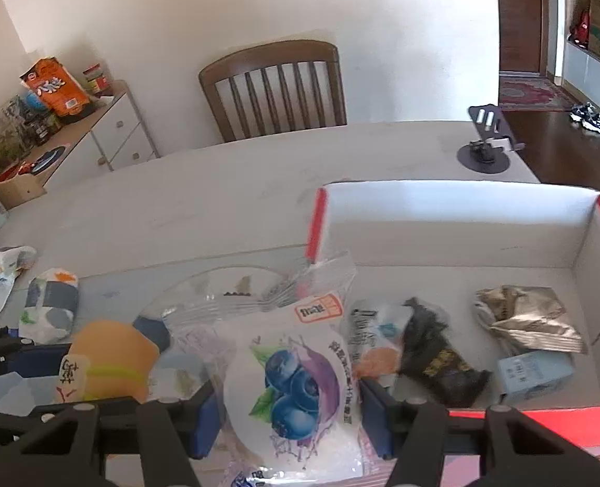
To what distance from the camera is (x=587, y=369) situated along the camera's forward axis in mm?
279

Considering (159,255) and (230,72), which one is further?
(230,72)

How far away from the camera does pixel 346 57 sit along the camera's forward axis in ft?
3.89

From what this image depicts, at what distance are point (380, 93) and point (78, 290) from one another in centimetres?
113.2

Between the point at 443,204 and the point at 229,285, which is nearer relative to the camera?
the point at 443,204

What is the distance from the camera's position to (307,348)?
125 millimetres

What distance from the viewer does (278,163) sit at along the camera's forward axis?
625 mm

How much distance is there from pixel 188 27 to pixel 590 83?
8.308ft

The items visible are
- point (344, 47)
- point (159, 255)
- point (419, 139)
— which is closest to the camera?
point (159, 255)

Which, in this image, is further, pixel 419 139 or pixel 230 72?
pixel 230 72

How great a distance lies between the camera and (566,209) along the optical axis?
0.32 meters

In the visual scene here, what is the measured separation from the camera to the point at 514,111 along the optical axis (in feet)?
7.00

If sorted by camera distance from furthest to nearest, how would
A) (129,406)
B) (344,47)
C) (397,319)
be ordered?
(344,47) > (397,319) > (129,406)

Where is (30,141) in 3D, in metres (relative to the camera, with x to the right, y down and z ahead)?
(-0.883, -0.371, 1.041)

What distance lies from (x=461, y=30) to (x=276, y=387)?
4.383 feet

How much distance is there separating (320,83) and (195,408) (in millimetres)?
1254

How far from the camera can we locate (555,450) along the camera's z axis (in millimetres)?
59

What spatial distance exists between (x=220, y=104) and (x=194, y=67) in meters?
0.17

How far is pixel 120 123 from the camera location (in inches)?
46.64

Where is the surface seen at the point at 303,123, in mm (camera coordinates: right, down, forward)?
(13, -423, 1319)

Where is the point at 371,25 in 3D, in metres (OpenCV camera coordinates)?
(0.229, -0.711, 1.103)

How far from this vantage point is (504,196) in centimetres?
33.0

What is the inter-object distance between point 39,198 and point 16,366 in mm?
825
